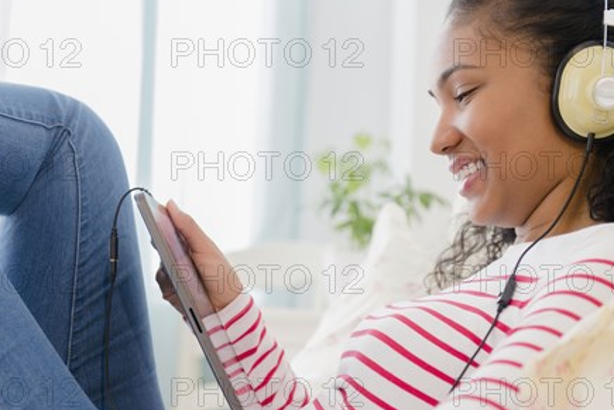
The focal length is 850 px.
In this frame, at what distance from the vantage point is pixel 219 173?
2.40m

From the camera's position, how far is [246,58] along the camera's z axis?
2449 millimetres

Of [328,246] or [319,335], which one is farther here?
[328,246]

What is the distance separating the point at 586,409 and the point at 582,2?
48 cm

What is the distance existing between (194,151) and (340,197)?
421 mm

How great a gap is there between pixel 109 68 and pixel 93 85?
0.20 feet

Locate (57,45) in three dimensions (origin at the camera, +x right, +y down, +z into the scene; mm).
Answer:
(-622, -396, 2124)

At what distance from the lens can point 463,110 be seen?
3.08 ft

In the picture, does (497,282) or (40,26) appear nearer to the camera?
(497,282)

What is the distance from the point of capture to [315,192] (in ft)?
8.62

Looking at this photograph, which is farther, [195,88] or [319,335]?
[195,88]

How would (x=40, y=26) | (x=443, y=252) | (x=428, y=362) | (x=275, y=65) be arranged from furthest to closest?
(x=275, y=65) > (x=40, y=26) > (x=443, y=252) > (x=428, y=362)

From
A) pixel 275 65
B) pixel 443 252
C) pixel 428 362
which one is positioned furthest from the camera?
pixel 275 65

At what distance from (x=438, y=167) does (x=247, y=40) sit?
2.21ft

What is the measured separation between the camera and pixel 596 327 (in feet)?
2.01

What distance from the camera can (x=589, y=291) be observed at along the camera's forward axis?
0.71 meters

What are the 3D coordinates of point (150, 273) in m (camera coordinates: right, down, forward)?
(-0.42, 0.18, 2.28)

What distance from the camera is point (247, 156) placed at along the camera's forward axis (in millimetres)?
2451

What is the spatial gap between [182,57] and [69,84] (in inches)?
12.6

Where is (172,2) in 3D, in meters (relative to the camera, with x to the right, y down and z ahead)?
(-0.36, -0.54, 2.29)

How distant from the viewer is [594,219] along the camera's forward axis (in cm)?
91

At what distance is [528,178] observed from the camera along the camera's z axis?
93 cm

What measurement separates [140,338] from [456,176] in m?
0.41
